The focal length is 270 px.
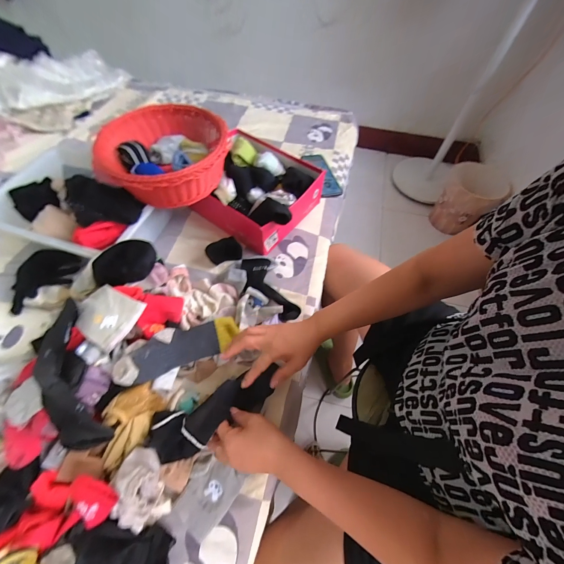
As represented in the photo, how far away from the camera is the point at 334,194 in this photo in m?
0.78

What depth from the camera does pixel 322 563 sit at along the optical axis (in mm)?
378

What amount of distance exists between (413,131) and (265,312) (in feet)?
4.93

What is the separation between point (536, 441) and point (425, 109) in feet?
5.18

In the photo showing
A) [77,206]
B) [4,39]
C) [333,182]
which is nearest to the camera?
[77,206]

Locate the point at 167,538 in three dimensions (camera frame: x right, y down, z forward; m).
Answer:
(-0.158, 0.355, 0.368)

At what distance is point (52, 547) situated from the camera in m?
0.35

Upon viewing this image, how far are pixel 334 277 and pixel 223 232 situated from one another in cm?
30.6

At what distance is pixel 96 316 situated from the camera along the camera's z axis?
443mm

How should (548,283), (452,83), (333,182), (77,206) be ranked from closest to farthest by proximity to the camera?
(548,283)
(77,206)
(333,182)
(452,83)

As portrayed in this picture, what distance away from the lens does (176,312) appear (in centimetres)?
51.0

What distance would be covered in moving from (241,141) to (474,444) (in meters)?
0.75

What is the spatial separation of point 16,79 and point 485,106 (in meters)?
1.78

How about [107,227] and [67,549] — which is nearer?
[67,549]

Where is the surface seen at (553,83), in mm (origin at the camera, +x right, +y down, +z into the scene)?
(1033, -757, 1015)

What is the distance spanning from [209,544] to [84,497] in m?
0.19

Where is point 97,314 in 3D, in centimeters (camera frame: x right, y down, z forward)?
(-30.8, 5.4, 44.6)

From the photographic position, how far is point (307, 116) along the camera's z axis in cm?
100.0

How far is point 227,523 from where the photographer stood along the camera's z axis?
1.318ft

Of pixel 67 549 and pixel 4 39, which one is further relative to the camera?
pixel 4 39

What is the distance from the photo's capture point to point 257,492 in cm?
42.7

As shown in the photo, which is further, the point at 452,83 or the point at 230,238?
the point at 452,83

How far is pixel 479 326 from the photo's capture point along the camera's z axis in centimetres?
27.9
